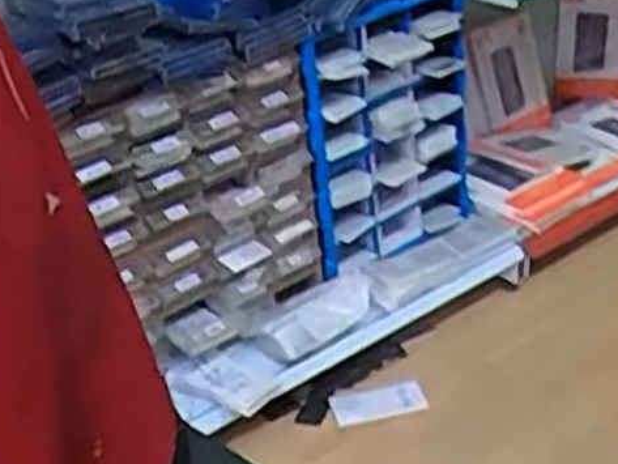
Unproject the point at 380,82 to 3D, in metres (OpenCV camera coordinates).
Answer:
(0.123, -0.254, 1.773)

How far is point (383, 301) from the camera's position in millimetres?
1727

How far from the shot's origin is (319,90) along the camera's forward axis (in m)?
1.69

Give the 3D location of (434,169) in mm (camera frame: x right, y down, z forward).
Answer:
(228, -114, 1876)

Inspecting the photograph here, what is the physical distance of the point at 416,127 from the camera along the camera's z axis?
183.4 cm

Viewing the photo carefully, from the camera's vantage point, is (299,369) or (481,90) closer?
(299,369)

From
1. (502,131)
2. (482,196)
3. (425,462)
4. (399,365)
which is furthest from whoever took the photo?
(502,131)

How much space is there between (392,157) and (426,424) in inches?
18.90

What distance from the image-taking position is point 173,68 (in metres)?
1.52

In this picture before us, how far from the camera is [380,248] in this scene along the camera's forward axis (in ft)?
6.21

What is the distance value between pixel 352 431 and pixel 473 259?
38.9cm

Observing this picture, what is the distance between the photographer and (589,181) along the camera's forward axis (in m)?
2.04

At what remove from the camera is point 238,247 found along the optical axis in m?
1.66

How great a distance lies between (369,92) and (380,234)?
0.28 meters

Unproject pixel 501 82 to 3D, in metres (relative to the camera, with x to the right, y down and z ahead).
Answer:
(0.431, -0.334, 2.315)

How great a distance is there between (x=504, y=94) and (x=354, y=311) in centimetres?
83.1

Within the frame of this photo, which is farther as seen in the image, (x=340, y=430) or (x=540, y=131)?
(x=540, y=131)

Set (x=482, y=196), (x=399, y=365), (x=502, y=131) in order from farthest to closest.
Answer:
(x=502, y=131) → (x=482, y=196) → (x=399, y=365)

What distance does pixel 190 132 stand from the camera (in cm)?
156.5

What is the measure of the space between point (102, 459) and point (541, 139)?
194.6cm

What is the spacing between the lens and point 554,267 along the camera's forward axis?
6.537 ft

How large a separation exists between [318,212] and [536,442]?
0.52m

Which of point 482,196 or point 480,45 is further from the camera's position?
point 480,45
